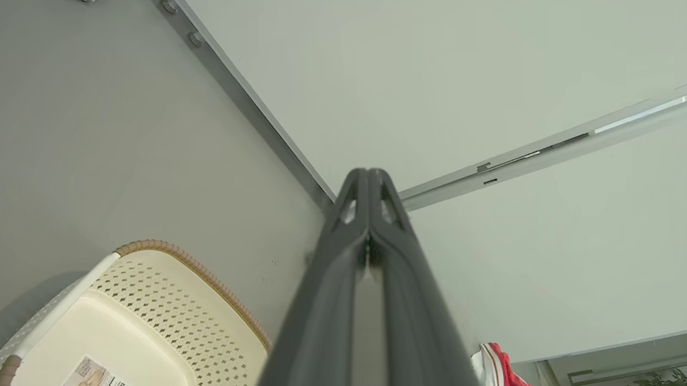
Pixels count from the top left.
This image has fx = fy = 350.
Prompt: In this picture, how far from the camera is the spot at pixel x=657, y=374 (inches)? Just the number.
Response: 157.5

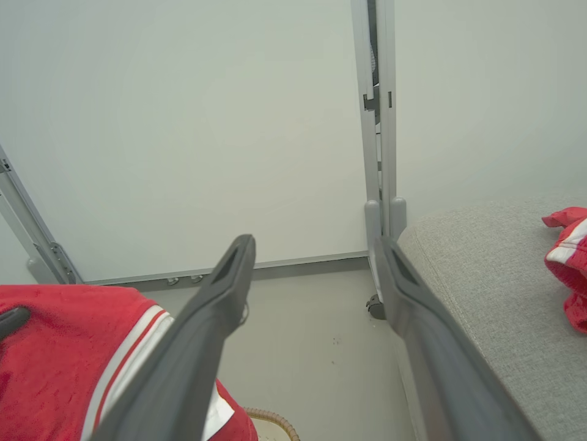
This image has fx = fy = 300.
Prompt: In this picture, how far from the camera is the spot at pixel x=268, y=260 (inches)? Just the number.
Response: 35.2

